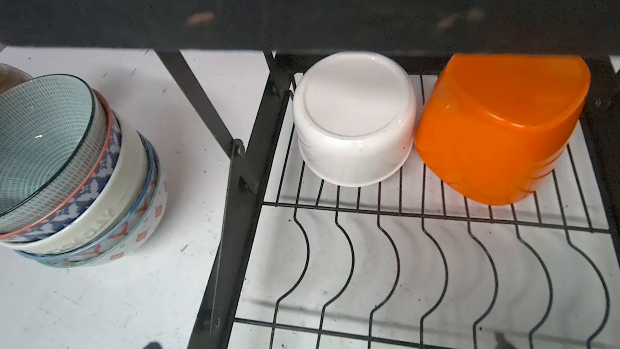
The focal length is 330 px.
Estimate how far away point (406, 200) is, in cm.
28.5
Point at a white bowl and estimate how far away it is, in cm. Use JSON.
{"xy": [354, 118], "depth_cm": 25.0}
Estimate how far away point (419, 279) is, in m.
0.254
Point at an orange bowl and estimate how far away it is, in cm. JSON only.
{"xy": [498, 128], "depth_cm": 21.0}
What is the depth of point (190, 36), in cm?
6.4
